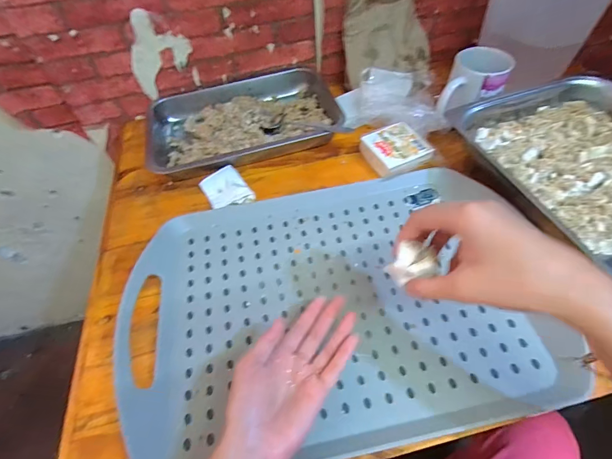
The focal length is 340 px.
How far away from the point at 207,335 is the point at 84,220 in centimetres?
62.9

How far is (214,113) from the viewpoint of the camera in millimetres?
584

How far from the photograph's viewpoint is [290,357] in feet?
1.01

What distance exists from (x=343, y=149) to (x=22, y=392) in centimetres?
133.4

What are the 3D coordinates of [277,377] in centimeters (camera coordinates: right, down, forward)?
(-2.4, 12.8, 29.1)

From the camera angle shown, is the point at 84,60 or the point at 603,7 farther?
the point at 84,60

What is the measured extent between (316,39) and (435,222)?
1.575ft

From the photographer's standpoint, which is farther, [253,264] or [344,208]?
[344,208]

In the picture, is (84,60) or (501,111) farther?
(84,60)

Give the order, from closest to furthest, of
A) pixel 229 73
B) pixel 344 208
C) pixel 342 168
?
pixel 344 208 → pixel 342 168 → pixel 229 73

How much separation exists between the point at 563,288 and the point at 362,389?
20.0 centimetres

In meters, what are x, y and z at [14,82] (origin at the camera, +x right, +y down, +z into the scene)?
(-0.481, -0.243, 0.553)

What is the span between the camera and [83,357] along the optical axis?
357mm

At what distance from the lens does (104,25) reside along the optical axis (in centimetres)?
50.0

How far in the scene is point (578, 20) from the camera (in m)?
0.48

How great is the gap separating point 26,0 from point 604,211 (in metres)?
0.79

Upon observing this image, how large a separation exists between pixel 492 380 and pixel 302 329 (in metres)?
0.19

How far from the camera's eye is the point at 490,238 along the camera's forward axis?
219 mm

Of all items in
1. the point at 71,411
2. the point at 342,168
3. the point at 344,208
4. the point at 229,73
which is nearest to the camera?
the point at 71,411

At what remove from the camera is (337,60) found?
63.3cm

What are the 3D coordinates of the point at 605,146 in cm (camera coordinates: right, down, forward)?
(38.7, -10.7, 43.2)

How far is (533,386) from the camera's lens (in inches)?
12.21

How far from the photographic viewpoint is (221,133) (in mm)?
555
